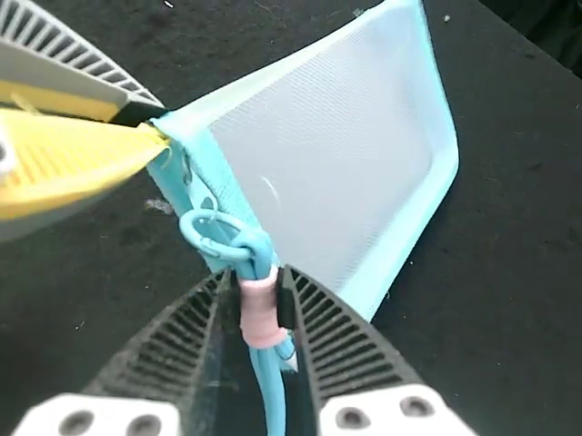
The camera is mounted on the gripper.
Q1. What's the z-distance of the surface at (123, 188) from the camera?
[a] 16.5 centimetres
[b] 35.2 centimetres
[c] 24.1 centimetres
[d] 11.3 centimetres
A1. c

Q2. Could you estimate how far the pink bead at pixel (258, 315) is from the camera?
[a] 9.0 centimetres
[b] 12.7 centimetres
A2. b

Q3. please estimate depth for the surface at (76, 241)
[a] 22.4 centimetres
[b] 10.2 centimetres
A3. a

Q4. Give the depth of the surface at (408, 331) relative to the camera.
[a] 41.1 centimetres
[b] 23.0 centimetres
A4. b

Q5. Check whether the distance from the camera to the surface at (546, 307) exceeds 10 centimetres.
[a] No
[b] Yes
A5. b

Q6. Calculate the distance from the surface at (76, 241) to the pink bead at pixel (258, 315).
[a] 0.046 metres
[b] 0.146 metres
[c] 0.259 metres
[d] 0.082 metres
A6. b

